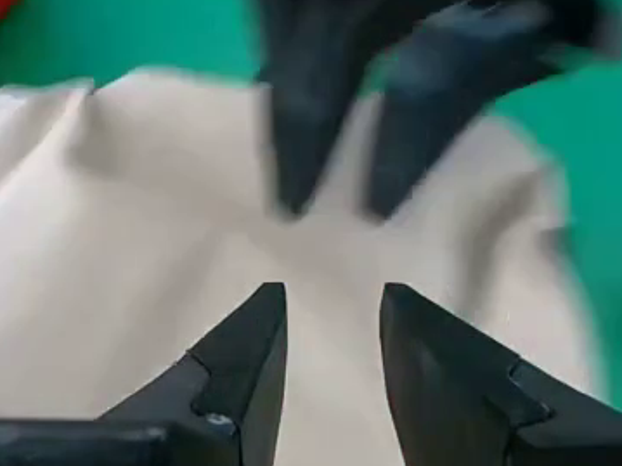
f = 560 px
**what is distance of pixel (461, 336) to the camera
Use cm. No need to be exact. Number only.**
8

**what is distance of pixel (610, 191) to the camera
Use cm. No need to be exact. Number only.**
43

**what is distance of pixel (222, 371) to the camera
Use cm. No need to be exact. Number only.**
7

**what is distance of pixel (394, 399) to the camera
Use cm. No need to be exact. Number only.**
9

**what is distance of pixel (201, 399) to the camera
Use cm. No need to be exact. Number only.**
6

